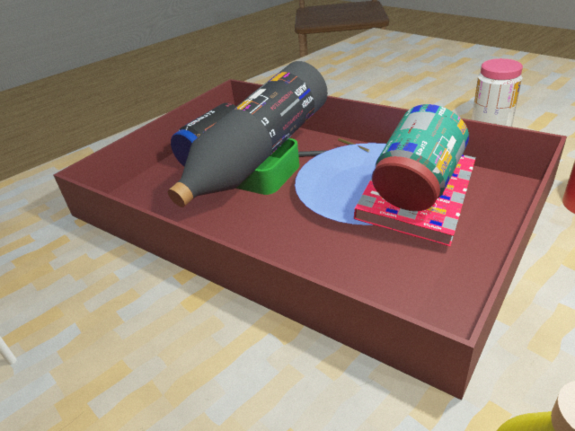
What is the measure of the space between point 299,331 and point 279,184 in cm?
28.2

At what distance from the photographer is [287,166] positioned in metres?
0.729

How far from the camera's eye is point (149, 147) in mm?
800

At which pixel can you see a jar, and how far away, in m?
(498, 92), 0.741 m

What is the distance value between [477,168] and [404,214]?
0.212 m

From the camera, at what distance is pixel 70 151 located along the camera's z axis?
2.387 metres

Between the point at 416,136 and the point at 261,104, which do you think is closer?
the point at 416,136

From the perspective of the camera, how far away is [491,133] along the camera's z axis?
67.5 cm

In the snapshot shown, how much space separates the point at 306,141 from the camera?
83.6cm

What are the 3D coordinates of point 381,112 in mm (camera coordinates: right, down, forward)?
(154, -169, 763)

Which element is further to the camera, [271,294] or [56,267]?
[56,267]

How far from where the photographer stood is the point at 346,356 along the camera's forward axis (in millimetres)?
465

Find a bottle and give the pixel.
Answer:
(251,133)

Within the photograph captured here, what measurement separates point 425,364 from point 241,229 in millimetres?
317

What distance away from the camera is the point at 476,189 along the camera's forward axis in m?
0.669

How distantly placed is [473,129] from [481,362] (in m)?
0.373

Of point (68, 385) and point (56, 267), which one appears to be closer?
point (68, 385)

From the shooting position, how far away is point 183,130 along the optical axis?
752mm

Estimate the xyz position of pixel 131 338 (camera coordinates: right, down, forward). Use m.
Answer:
(-0.172, 0.135, 0.512)
